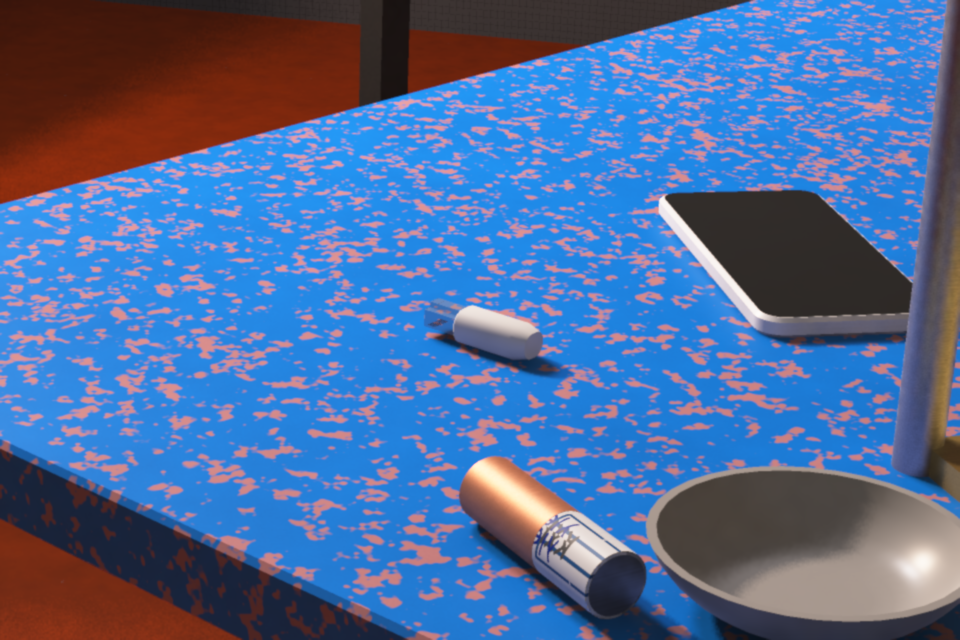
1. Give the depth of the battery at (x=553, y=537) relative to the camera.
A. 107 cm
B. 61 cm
B
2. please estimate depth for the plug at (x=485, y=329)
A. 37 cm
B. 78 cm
B
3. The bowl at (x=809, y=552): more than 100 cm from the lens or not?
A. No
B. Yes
A
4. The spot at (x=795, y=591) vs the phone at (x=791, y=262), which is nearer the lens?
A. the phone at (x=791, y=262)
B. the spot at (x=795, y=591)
B
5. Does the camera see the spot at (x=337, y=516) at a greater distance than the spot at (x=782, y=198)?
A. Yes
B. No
B
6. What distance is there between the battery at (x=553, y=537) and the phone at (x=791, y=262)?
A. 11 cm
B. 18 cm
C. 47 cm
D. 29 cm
D
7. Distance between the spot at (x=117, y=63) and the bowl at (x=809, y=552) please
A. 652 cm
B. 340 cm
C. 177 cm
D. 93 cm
B
